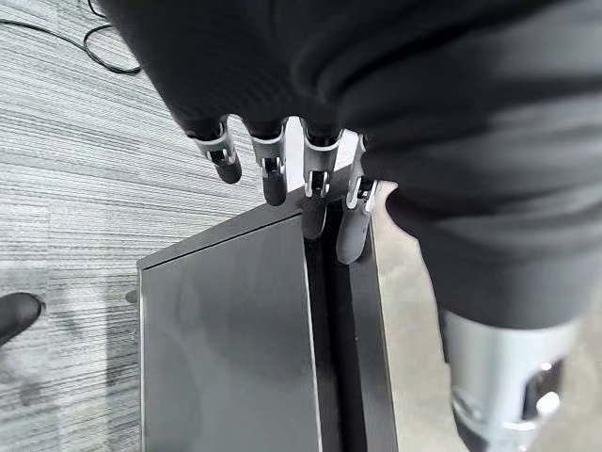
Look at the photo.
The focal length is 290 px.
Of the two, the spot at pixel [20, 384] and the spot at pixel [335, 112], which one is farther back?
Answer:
the spot at pixel [20, 384]
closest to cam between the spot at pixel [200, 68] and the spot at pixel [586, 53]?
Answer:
the spot at pixel [586, 53]
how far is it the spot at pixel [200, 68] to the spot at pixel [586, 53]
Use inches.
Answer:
approx. 2.7 inches
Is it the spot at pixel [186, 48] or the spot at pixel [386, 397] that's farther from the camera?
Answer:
the spot at pixel [386, 397]
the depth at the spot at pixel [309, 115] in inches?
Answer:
approx. 3.3 inches
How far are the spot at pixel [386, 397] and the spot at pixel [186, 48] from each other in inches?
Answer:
approx. 6.4 inches
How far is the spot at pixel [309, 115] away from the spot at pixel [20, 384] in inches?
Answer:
approx. 27.9 inches
